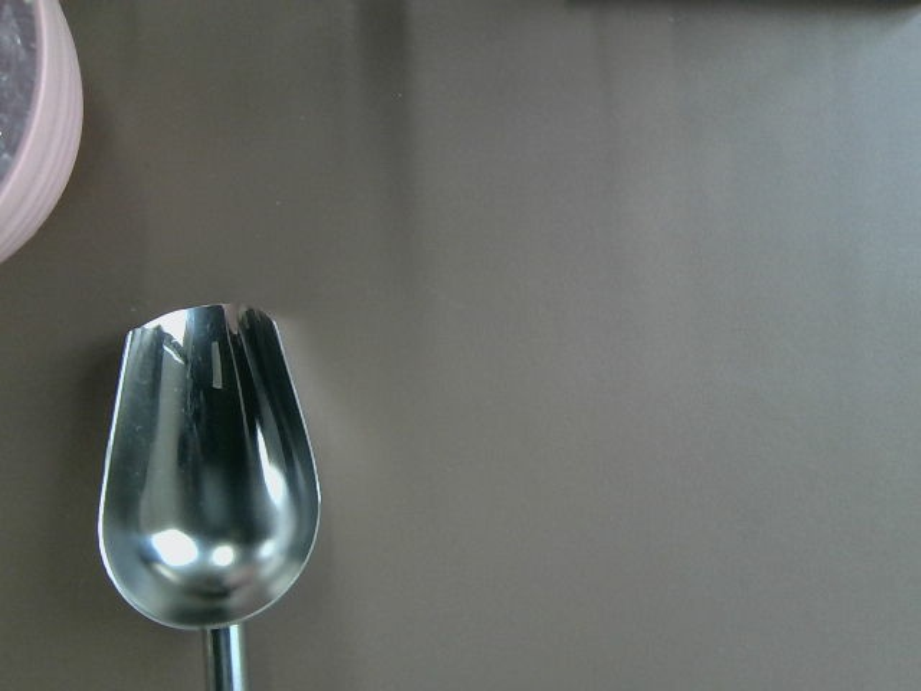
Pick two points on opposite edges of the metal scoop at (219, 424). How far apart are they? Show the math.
Actual size ≈ 14.6 cm
Edge pixels: (194, 628), (234, 305)
Apparent size = √((234 − 194)² + (628 − 305)²) = 325 px
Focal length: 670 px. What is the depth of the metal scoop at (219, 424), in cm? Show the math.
Depth = focal length × actual size / apparent size = 670 × 14.6 / 325 = 30.1 cm
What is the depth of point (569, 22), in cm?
34.2
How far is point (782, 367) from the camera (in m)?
0.347
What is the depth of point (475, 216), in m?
0.339
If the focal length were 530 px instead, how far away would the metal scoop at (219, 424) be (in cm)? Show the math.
Depth = focal length × actual size / apparent size = 530 × 14.6 / 325 = 23.8 cm
